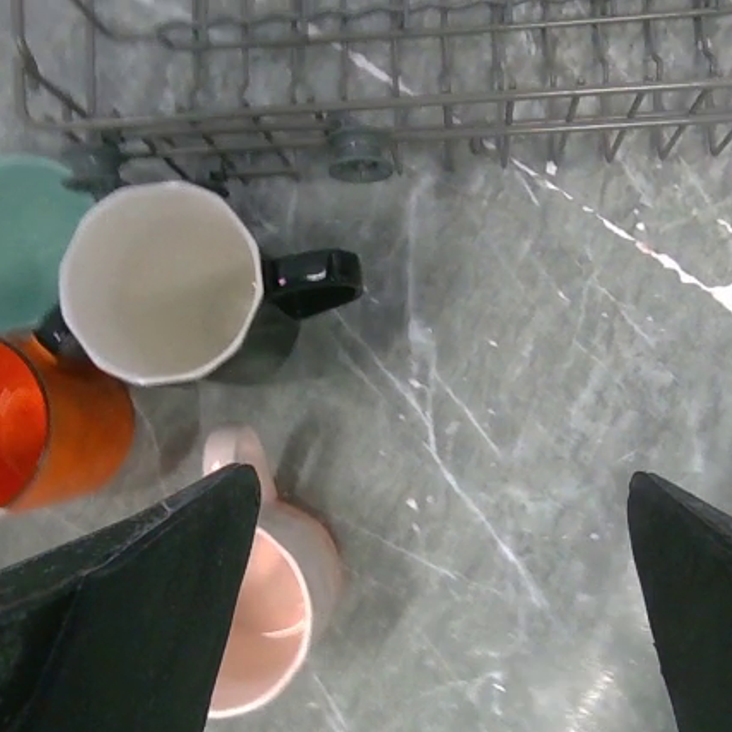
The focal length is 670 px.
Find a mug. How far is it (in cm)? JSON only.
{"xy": [12, 427], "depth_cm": 37.2}
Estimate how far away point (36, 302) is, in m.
0.362
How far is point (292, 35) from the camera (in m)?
0.388
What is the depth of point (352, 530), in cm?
37.7
